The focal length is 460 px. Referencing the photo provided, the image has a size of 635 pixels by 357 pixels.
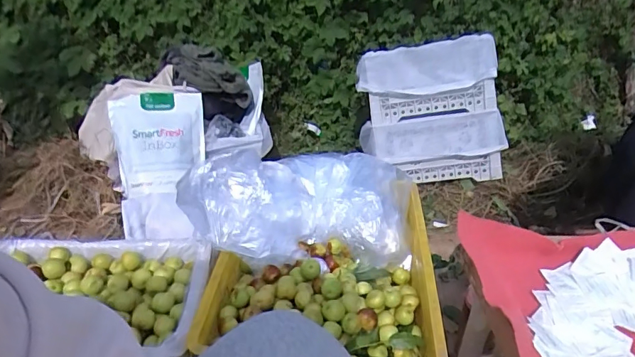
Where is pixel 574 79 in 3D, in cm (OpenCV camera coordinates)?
(114.7, -44.3, 204.0)

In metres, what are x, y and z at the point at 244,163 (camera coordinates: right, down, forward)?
(-0.142, -0.030, 0.888)

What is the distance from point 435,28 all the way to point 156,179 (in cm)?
140.0

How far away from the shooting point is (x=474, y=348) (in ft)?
2.616

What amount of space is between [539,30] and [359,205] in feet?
5.277

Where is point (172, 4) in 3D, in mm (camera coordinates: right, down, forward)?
(-532, -636, 1673)

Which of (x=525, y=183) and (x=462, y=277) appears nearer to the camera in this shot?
(x=462, y=277)

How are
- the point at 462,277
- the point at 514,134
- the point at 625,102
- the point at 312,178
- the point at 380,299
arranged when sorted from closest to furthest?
the point at 380,299 < the point at 312,178 < the point at 462,277 < the point at 514,134 < the point at 625,102

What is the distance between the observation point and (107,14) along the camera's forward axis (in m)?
1.754

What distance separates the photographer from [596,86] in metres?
2.187

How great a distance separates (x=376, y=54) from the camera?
1510mm

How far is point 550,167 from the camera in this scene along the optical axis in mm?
1489

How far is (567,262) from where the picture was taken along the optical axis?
26.64 inches

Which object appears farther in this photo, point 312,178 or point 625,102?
point 625,102

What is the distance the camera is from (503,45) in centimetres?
193.0

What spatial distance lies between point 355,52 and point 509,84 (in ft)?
2.250

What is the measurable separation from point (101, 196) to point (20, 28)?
86.5cm

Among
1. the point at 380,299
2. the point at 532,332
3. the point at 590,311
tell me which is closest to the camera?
the point at 532,332

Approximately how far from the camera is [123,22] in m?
1.743

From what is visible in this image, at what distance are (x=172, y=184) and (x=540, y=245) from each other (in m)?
0.989

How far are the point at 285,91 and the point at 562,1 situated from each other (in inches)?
49.95

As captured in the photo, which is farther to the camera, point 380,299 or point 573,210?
point 573,210

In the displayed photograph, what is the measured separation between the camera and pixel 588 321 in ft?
1.915
